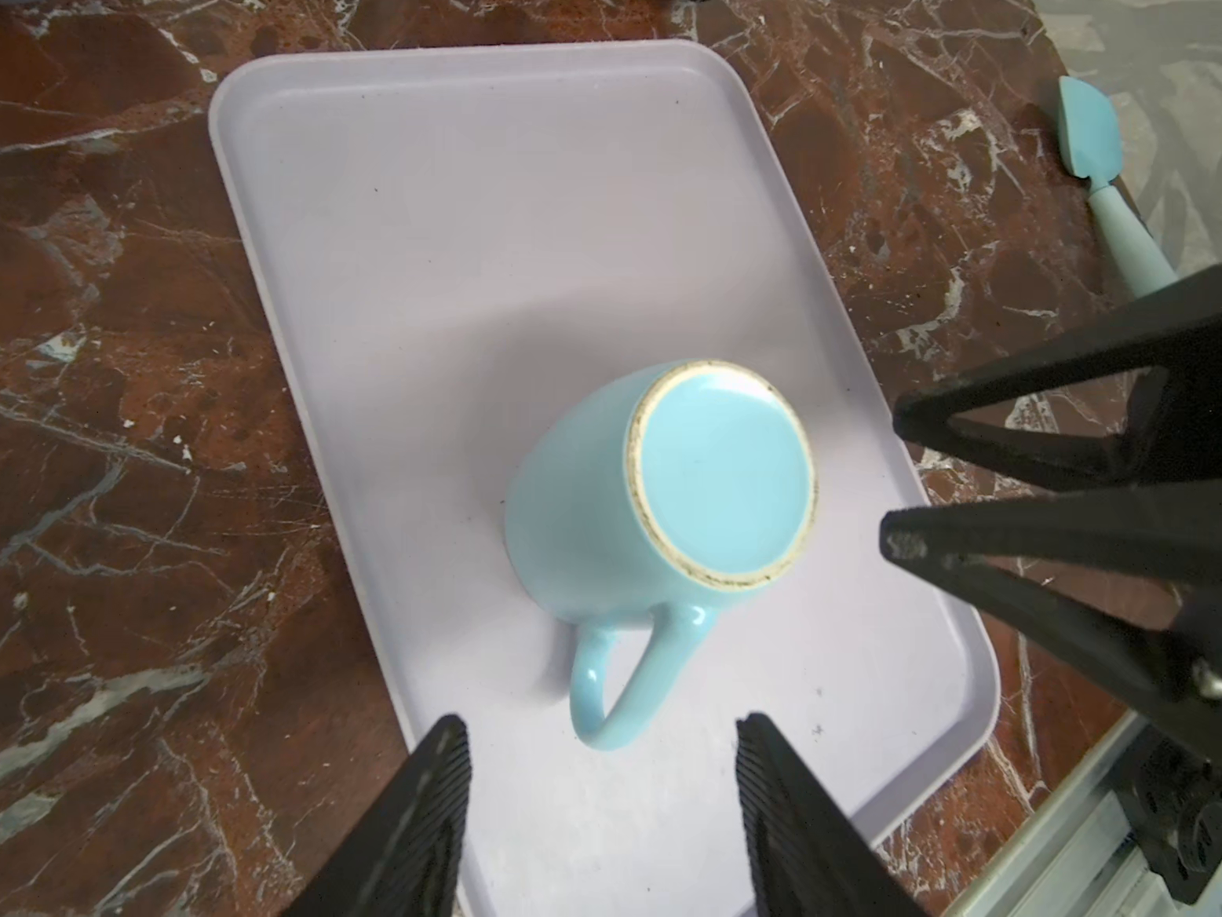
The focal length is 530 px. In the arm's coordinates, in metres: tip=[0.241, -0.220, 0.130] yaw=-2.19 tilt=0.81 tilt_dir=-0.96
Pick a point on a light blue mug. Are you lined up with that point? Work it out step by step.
Light blue mug: at (661, 498)
Going straight down, the gripper lands at: (494, 675)
Gap right in the image ≈ 0.022 m
Gap up in the image ≈ 0.046 m
Image right, in the arm's axes = (cos(yaw), sin(yaw)) = (cos(-2.19), sin(-2.19)) = (-0.580, -0.814)
Image up, in the arm's axes = (-sin(yaw), cos(yaw)) = (0.814, -0.580)
Move = gap right * image right + gap up * image up = 0.022 * (-0.580, -0.814) + 0.046 * (0.814, -0.580) = (0.025, -0.045) m
Target = tip + move = (0.241, -0.220) + (0.025, -0.045) = (0.266, -0.265) m
Distance to move = sqrt(0.025^2 + (-0.045)^2) = 0.051 m
Lined up (within 0.02 m)? 0.051 >= 0.02, so no
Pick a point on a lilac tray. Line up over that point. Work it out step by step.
Lilac tray: at (506, 219)
Going straight down, the gripper lands at: (494, 675)
Gap right in the image ≈ -0.006 m (measured parallel to the ground, though from here the point appears right of the landing spot)
Gap up in the image ≈ 0.187 m
Image right, in the arm's axes = (cos(yaw), sin(yaw)) = (cos(-2.19), sin(-2.19)) = (-0.580, -0.814)
Image up, in the arm's axes = (-sin(yaw), cos(yaw)) = (0.814, -0.580)
Move = gap right * image right + gap up * image up = -0.006 * (-0.580, -0.814) + 0.187 * (0.814, -0.580) = (0.156, -0.104) m
Target = tip + move = (0.241, -0.220) + (0.156, -0.104) = (0.397, -0.324) m
Distance to move = sqrt(0.156^2 + (-0.104)^2) = 0.187 m
Lined up already (within 0.02 m)? 0.187 >= 0.02, so no
